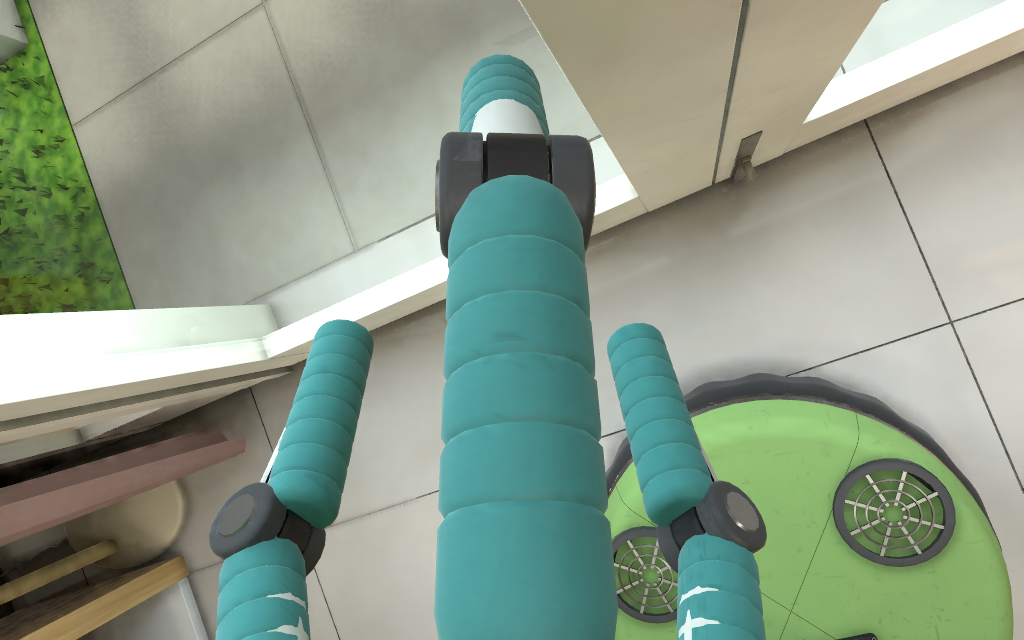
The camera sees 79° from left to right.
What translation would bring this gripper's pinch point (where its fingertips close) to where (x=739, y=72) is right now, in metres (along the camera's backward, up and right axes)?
(-0.375, 0.198, 0.190)

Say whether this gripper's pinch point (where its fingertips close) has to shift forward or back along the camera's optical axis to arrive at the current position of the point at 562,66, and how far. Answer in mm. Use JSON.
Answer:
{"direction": "forward", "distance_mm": 237}

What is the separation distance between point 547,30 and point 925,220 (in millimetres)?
903

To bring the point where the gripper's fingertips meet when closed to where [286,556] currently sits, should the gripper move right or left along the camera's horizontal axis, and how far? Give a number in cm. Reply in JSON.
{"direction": "left", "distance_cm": 3.5}

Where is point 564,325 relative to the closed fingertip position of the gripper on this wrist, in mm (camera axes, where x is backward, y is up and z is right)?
(78, -5, 8)

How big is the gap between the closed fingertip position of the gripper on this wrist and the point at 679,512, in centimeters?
5.6

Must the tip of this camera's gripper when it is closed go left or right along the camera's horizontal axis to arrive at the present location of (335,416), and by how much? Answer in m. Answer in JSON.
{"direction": "left", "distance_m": 0.032}

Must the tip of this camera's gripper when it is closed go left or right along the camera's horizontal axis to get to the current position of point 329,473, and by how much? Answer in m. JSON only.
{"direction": "left", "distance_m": 0.030}

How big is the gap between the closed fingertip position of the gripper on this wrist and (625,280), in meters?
1.00

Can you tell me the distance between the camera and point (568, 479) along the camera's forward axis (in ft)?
0.15

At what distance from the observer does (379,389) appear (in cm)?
125.3

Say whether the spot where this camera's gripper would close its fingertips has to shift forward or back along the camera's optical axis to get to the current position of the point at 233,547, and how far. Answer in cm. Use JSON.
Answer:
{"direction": "back", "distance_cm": 2.7}

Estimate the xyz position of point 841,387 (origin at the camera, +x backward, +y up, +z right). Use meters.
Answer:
(-0.941, -0.103, 0.501)

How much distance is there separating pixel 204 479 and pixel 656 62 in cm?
135.9

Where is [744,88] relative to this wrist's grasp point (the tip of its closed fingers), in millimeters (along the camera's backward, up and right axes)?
(-426, 204, 213)

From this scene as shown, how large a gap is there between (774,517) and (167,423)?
1.28 metres

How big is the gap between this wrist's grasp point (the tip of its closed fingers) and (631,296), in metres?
0.99

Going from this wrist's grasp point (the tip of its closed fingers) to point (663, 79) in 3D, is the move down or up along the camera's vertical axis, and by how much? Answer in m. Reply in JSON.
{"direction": "up", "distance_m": 0.172}

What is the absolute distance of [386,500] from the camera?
126.2 centimetres

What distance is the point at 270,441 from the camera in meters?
1.33
